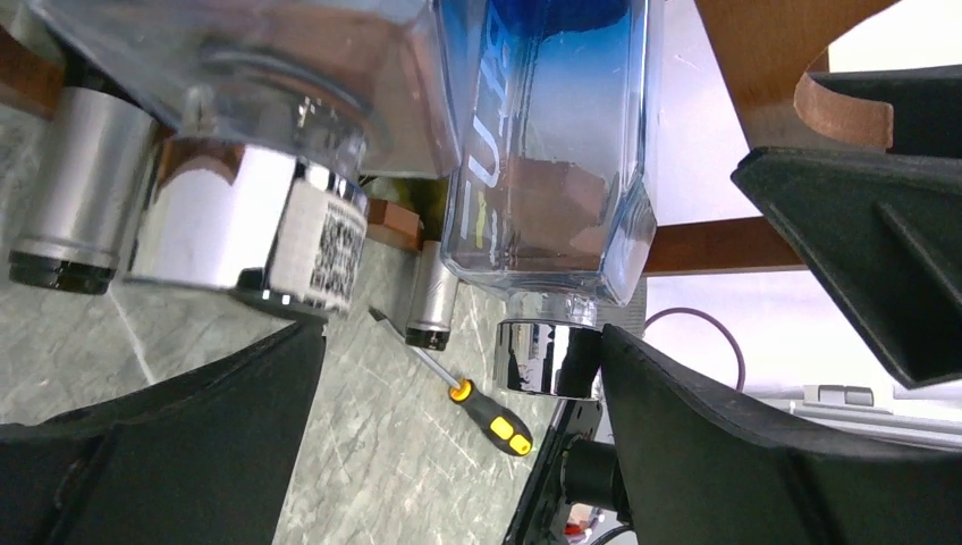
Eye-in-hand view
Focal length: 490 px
Q1. Estimate the left/right move needed to align the gripper with the silver cap at (546,352). (Unit: mm)
A1. right: 24 mm

Q2. Is the bottle at (549,221) less than 80 mm from the gripper's fingertips? Yes or no?
A2. yes

Q3. how far do I still have to push forward to be even with the black cap at (425,340)
(Unit: mm)
A3. 82 mm

Q4. Approach-axis distance from fingertips to the screwdriver at (499,422), please. (Unit: mm)
A4. 74 mm

Q5. The gripper must shift which way to line up with the black cap at (425,340), left or right?
A5. left

